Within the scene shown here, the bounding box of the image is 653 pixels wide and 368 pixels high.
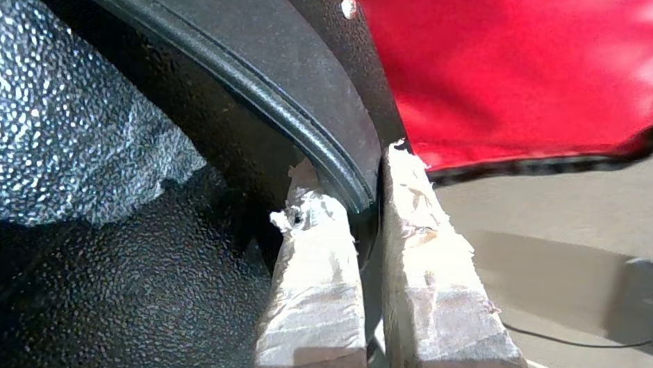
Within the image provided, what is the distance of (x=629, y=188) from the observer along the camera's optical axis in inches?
12.68

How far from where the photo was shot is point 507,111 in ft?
0.858

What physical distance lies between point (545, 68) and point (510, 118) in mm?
36

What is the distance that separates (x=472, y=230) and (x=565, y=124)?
0.205m

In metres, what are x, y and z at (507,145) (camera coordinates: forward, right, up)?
(0.281, 0.113, 0.024)

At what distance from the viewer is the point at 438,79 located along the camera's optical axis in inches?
9.92

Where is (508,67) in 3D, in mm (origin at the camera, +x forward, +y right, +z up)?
(240, 98, 62)

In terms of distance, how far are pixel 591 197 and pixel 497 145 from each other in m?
0.121

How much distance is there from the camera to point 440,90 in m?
0.258

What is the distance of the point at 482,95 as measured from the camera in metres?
0.255

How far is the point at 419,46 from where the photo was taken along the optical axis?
9.36 inches

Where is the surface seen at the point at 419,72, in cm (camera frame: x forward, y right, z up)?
(25.2, 5.2, 6.2)

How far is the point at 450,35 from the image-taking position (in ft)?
0.753

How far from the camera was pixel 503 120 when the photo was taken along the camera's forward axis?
26.6 cm

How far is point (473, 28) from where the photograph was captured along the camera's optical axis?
225 millimetres
